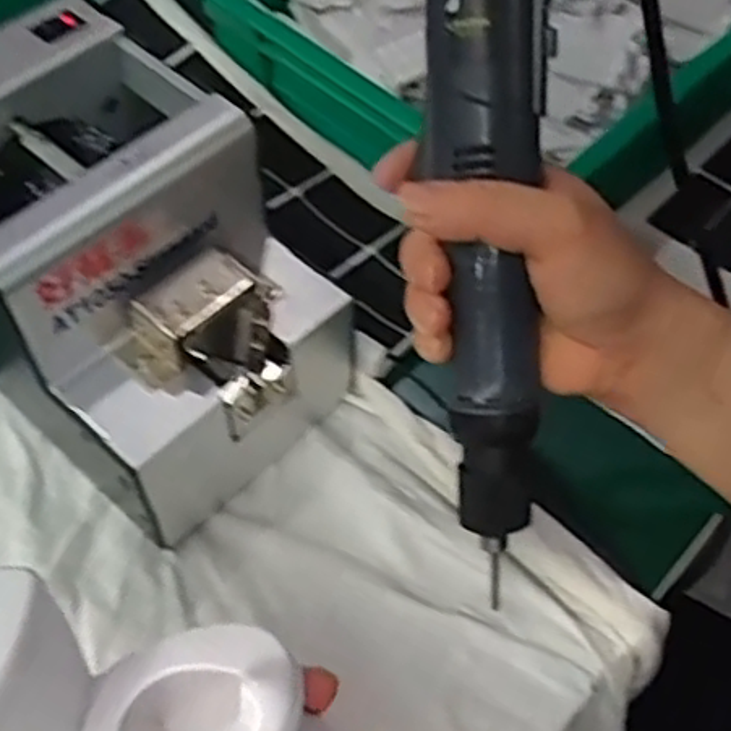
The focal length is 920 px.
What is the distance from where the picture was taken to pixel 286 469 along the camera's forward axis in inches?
17.57

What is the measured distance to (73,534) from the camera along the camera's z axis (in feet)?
1.394

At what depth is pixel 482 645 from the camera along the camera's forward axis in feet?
1.301

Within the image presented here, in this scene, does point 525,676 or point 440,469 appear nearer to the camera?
point 525,676

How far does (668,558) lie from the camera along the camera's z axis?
1.460 ft

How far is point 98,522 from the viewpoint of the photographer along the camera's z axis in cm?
42.8

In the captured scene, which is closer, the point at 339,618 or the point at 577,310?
the point at 577,310

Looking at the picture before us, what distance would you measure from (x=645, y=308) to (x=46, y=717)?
249 millimetres

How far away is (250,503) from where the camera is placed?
437 millimetres

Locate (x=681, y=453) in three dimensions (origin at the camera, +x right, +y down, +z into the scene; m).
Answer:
(0.133, 0.037, 0.382)

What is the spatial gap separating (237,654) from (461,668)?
0.152m

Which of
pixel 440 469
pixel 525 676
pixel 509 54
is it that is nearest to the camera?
pixel 509 54

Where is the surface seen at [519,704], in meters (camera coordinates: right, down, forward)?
(0.066, 0.145, 0.384)

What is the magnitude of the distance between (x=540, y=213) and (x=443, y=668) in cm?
19.7

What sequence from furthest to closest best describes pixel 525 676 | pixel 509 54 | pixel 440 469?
pixel 440 469, pixel 525 676, pixel 509 54

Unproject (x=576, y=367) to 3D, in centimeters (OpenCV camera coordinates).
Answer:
(8.5, 0.1, 36.7)

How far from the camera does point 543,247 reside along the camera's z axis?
1.111 ft

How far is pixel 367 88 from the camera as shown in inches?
19.25

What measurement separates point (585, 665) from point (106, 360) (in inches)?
9.60

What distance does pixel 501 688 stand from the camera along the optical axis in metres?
0.388

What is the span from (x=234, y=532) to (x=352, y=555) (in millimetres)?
56

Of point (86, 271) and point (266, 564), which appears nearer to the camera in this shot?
point (86, 271)

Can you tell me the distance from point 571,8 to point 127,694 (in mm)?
432
